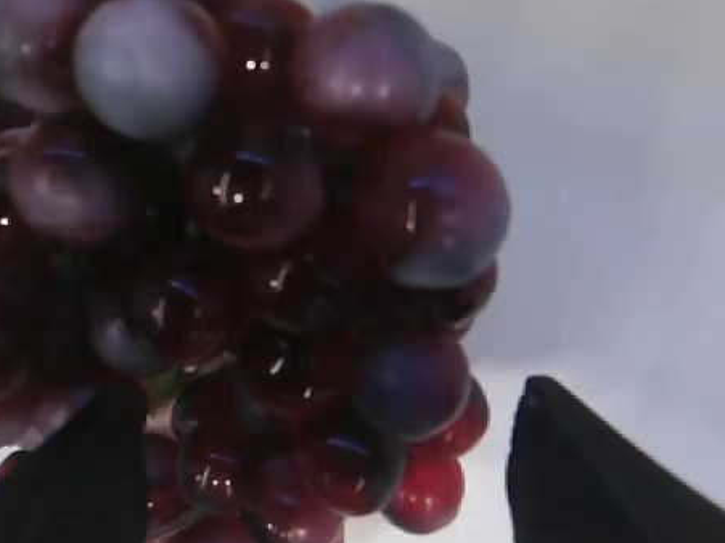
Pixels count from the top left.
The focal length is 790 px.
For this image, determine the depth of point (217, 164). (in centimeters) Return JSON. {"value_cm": 9.4}
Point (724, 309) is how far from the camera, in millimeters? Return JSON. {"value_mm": 161}
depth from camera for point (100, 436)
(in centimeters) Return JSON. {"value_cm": 9.8}
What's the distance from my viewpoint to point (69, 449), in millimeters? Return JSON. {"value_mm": 95}
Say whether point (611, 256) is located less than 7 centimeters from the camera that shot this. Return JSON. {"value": false}
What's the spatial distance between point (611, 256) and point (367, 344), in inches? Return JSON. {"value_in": 2.7}
